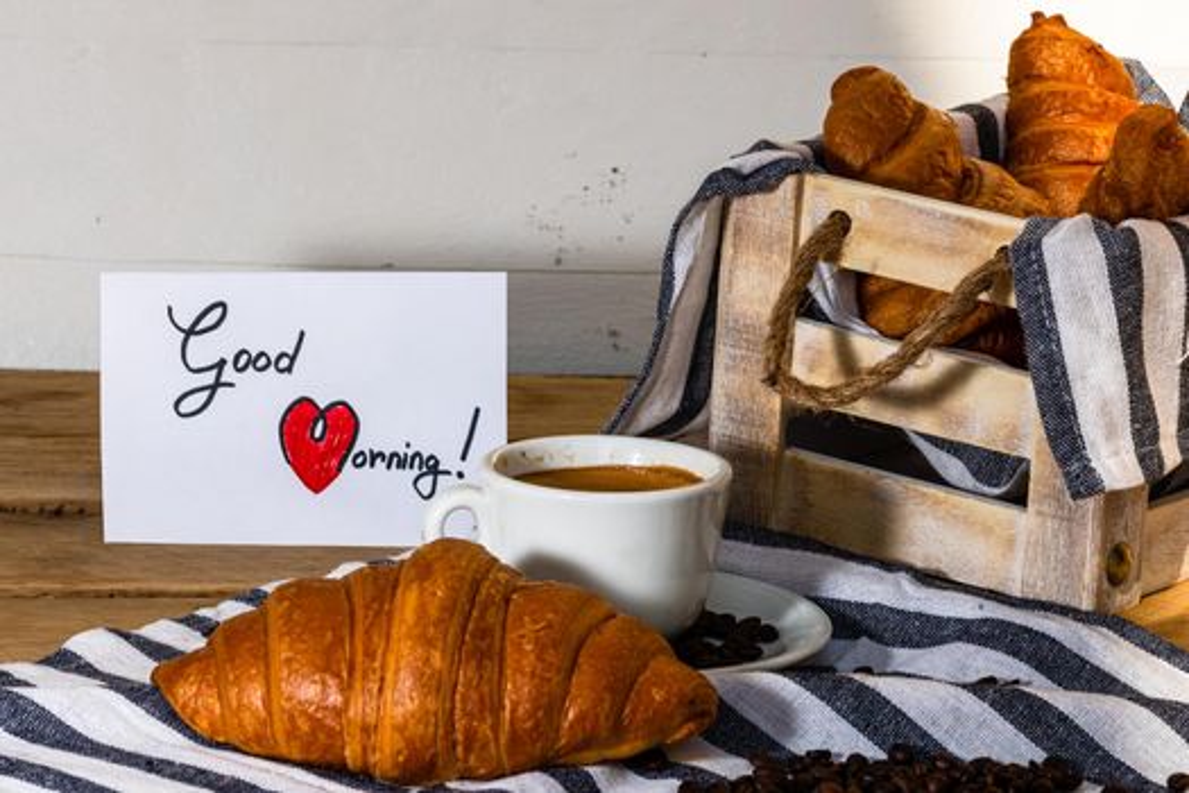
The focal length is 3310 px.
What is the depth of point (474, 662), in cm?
92.4
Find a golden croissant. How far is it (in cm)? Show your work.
Location: (438, 676)
Edges: (157, 667), (710, 685)
Size in pixels = √((710 − 157)² + (685 − 667)²) = 553 px
Actual size ≈ 15.5 cm
Depth = focal length × actual size ÷ size in pixels = 3310 × 15.5 ÷ 553 = 92.8 cm
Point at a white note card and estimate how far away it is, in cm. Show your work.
Location: (295, 404)
Edges: (105, 427), (503, 372)
Size in pixels = √((503 − 105)² + (427 − 372)²) = 402 px
Actual size ≈ 13.8 cm
Depth = focal length × actual size ÷ size in pixels = 3310 × 13.8 ÷ 402 = 113.6 cm
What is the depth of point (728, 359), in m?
1.143
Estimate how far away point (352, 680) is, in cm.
92.6
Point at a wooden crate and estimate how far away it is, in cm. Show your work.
Location: (913, 402)
Edges: (728, 234), (1113, 610)
Size in pixels = √((1113 − 728)² + (610 − 234)²) = 538 px
Actual size ≈ 17.8 cm
Depth = focal length × actual size ÷ size in pixels = 3310 × 17.8 ÷ 538 = 109.5 cm
